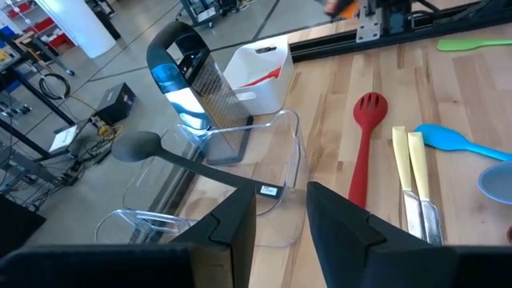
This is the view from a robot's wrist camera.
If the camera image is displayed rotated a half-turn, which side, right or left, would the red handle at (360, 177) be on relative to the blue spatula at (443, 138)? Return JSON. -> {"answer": "right"}
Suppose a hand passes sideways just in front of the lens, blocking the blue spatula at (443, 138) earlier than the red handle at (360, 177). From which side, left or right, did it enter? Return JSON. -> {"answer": "right"}
